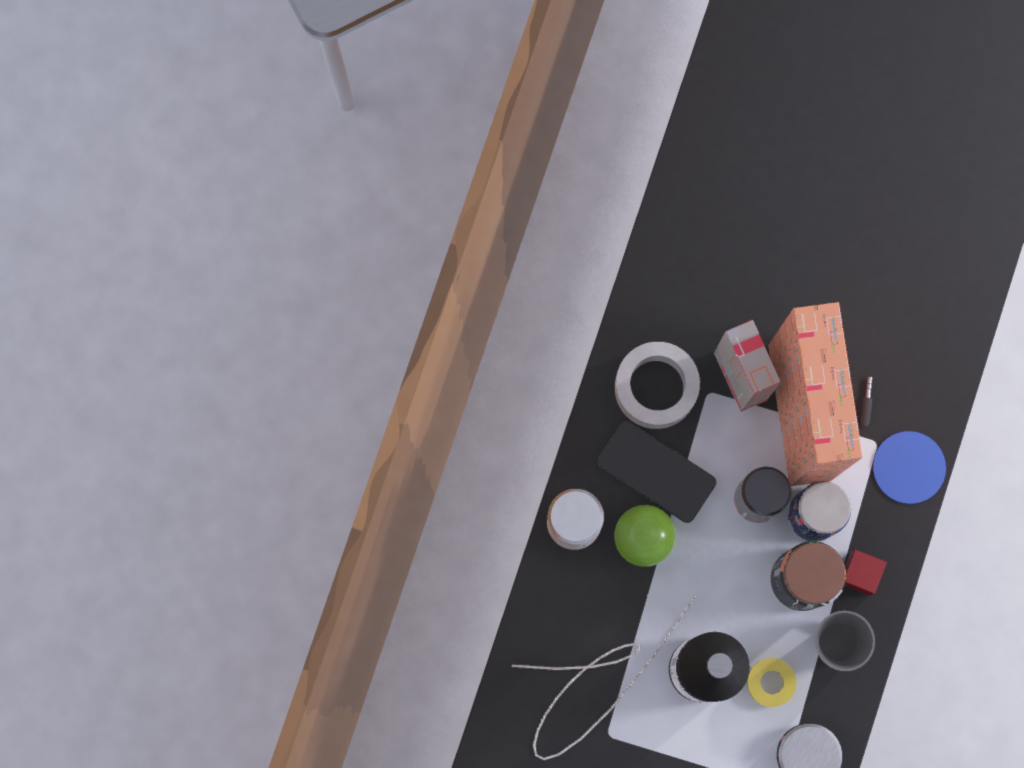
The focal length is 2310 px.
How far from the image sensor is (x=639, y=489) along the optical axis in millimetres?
3165

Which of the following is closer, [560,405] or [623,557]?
[623,557]

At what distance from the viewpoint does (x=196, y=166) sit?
398.5 cm

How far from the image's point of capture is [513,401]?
3.92m

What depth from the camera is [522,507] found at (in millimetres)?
3900

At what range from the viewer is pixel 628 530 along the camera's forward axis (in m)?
3.10

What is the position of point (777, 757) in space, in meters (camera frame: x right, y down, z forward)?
(0.357, 0.502, 3.106)

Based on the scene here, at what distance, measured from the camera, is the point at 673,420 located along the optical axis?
313.8cm

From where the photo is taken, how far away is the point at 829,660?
311.2 cm

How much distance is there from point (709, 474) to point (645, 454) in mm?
92

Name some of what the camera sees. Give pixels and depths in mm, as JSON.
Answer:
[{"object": "block", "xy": [863, 572], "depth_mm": 3110}, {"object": "jar", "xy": [808, 576], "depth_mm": 3011}]

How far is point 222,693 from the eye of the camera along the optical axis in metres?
3.86

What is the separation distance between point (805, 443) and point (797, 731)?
41.3 cm

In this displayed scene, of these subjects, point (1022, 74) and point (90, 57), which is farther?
point (90, 57)

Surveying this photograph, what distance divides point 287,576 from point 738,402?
3.404ft

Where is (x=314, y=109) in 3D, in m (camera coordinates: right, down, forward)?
(-0.342, -0.475, 3.998)

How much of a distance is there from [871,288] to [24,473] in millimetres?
1526

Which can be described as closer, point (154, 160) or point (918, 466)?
point (918, 466)
